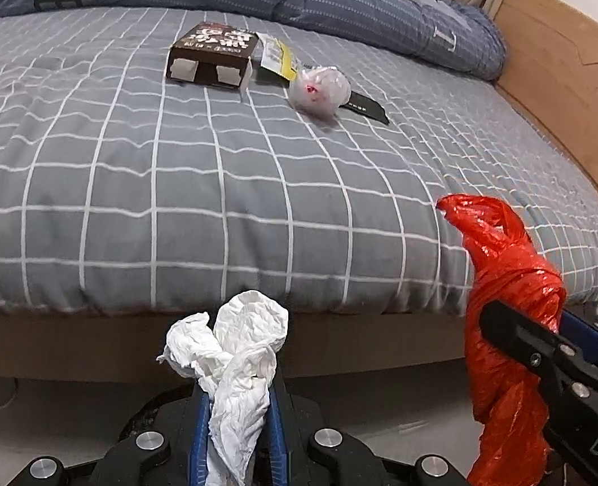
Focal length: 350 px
Need depth of point (x=116, y=50) from the camera. No need to be exact. Spell it out.
Forty centimetres.

How distant is point (x=35, y=454) from point (x=352, y=340)? No need to be exact. Spell it out.
Sixty-one centimetres.

Report the point-to-point distance between point (x=273, y=405) and point (x=116, y=50). No need to be exact. Spell it out.
Fifty-two centimetres.

I'd like the distance from the camera to point (x=493, y=323). No need to be exact. Spell it out.
Fourteen centimetres.

